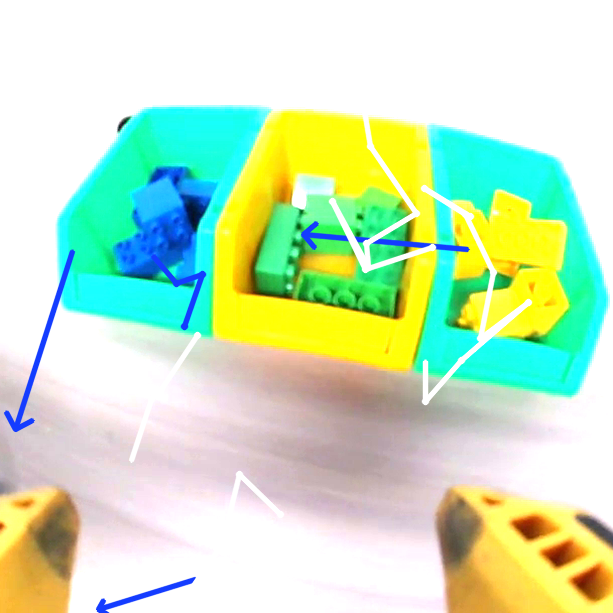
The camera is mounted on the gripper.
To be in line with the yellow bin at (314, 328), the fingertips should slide 0.029 meters to the right.
